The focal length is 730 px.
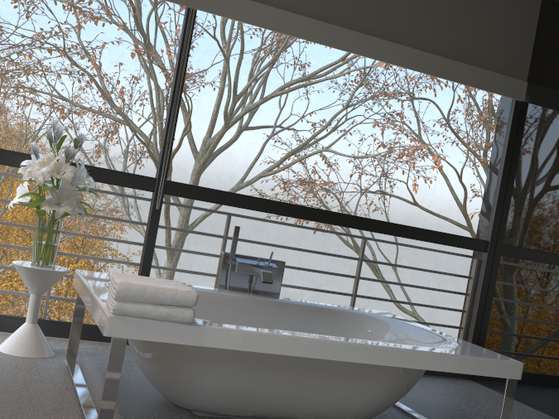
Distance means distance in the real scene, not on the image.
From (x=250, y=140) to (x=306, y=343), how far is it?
12.4ft

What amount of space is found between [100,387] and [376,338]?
5.16 feet

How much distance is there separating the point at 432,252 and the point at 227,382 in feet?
14.9

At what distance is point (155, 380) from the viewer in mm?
3321

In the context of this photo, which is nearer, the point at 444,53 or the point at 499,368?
the point at 499,368

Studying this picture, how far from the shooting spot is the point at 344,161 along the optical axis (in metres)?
6.93

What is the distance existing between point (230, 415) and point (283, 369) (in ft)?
1.29

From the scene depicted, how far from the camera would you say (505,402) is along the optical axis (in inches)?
134

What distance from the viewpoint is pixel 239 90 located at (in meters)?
6.67

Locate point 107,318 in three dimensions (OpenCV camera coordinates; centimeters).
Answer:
(-64, 41, 275)

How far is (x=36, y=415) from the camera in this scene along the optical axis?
3.01 m

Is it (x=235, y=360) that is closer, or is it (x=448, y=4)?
(x=235, y=360)

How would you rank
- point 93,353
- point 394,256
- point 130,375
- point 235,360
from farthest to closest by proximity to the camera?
point 394,256
point 93,353
point 130,375
point 235,360

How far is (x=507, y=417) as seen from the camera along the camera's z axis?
3.42 metres

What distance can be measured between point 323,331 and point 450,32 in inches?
97.9

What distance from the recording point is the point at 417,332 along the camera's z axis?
4.05 m

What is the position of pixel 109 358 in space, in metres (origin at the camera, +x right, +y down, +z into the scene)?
(-0.64, 0.56, 2.76)

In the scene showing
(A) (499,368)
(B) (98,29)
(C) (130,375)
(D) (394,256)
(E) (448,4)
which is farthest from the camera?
(D) (394,256)

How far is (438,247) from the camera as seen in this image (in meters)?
7.43

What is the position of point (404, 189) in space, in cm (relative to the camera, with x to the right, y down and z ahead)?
(124, -20, 726)

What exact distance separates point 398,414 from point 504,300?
1718mm

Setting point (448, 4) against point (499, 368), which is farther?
point (448, 4)

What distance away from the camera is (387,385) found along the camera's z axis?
348 centimetres
